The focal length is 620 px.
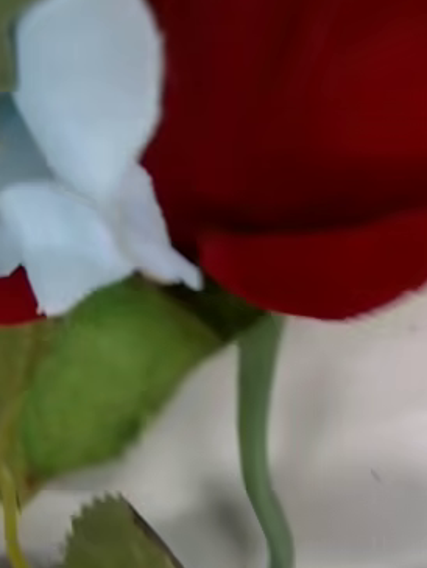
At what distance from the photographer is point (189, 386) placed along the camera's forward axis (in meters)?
0.108

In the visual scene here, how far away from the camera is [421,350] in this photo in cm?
10.7

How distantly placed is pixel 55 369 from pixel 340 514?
0.058 meters

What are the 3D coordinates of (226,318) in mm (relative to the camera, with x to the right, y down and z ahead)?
(2, 6, 98)

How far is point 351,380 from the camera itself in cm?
10.7

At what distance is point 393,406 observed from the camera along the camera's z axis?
108 millimetres

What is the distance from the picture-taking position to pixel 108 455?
105 mm

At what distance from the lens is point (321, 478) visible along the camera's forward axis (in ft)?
0.360

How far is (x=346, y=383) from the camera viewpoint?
0.107 metres

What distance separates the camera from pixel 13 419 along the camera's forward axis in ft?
0.304

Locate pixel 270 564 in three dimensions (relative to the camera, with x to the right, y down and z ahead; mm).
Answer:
(10, 52, 111)

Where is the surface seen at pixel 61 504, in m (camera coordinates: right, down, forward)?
(-0.028, 0.040, 0.110)

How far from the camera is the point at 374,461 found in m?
0.109
